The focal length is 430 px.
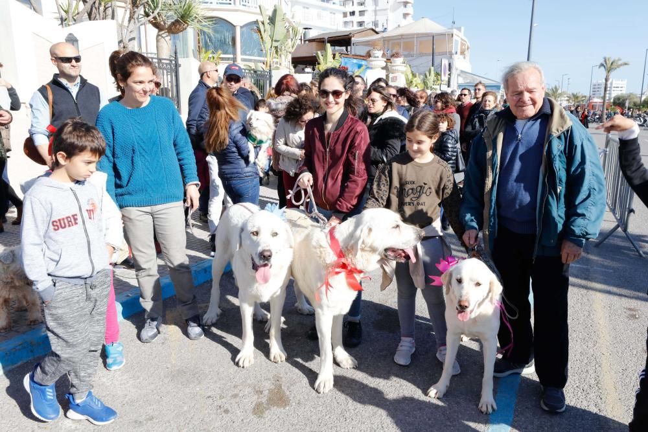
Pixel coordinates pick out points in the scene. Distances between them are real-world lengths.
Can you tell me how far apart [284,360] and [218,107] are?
9.76 feet

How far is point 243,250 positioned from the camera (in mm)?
3305

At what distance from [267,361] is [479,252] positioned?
192cm

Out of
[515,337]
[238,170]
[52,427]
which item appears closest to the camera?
[52,427]

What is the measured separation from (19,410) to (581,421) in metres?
3.77

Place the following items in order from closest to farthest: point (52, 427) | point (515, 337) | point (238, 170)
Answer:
point (52, 427) < point (515, 337) < point (238, 170)

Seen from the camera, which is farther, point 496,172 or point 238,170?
point 238,170

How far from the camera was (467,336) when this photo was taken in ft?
9.97

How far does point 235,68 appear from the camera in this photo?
660 cm

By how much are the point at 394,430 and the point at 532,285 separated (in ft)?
4.46

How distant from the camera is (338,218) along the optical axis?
12.3 ft

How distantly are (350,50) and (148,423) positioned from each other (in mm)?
37326

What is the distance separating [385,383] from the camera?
3264 mm

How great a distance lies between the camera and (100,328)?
2.84 meters

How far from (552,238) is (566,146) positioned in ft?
1.94

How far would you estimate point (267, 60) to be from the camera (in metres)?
19.8

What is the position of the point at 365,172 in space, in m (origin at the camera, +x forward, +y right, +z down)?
(3.67, 0.36, -0.37)

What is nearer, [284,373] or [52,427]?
[52,427]

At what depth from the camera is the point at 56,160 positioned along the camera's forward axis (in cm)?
260

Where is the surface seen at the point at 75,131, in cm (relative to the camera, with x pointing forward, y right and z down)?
(259, -151, -52)

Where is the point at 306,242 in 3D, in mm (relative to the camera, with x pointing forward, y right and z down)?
(3295, -138, 206)

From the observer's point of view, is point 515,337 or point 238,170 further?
point 238,170

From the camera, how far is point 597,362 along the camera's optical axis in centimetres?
352
